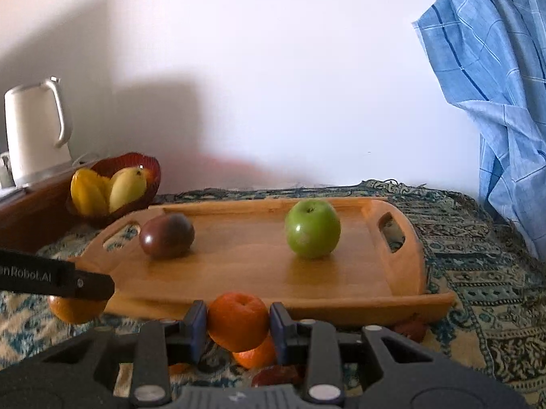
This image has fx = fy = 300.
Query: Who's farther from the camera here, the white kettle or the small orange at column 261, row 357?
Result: white kettle
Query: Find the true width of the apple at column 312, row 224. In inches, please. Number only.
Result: 2
